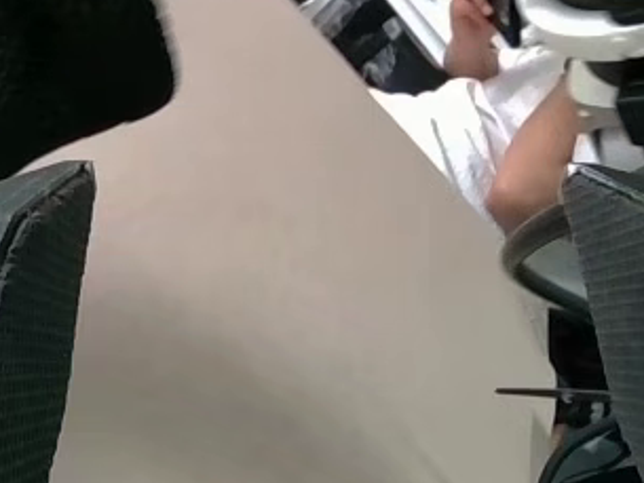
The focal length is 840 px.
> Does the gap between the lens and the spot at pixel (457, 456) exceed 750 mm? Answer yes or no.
no
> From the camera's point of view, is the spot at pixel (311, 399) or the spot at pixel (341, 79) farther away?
spot at pixel (341, 79)
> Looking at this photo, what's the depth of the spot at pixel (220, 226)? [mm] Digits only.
368
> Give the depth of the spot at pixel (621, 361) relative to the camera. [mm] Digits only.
95
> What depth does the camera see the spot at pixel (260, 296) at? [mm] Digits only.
362
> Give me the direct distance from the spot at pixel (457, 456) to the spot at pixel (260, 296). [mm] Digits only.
124
